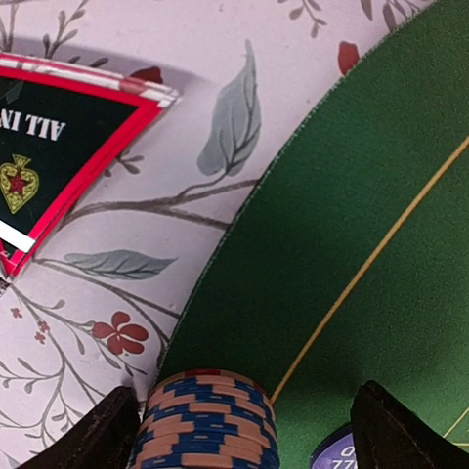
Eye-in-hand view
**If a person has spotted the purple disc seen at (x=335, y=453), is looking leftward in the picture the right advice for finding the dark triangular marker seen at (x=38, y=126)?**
yes

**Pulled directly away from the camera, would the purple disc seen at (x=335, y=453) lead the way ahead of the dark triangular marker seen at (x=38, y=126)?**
yes

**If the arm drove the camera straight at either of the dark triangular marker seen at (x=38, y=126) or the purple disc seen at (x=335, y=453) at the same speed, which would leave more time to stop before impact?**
the purple disc

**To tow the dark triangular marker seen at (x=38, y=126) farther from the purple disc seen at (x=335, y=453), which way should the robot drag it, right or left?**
left

